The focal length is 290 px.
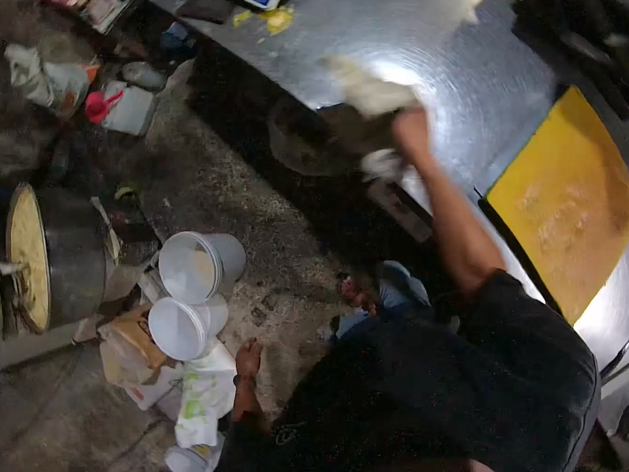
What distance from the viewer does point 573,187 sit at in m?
0.439

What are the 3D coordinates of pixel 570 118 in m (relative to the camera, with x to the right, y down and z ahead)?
(0.613, -0.271, 0.436)

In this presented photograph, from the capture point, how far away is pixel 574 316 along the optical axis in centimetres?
44.7

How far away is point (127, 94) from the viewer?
1137 millimetres

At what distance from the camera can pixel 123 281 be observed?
1.230 m

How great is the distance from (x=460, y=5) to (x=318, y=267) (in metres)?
1.176

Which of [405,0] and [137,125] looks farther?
[137,125]

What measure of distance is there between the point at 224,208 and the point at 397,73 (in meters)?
1.094

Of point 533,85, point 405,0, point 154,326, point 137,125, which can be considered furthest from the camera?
point 137,125

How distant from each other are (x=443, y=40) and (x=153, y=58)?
147.8 centimetres

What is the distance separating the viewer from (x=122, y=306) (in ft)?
4.603

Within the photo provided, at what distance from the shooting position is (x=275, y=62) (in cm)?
54.5

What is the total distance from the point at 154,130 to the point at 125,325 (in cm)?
106.9

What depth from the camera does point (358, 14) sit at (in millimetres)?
520

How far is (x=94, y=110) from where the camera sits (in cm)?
110.0

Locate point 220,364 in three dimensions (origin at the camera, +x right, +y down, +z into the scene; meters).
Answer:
(-0.461, 0.633, 1.257)

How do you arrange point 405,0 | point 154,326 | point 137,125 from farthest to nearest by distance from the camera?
1. point 137,125
2. point 154,326
3. point 405,0

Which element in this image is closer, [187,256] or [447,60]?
[447,60]

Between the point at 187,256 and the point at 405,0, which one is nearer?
the point at 405,0

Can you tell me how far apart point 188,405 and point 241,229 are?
889mm

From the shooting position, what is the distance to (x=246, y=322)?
1.401 metres

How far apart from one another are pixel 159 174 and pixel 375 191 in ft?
3.908

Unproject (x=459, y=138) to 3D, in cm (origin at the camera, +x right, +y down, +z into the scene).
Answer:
(29.8, -19.7, 51.2)
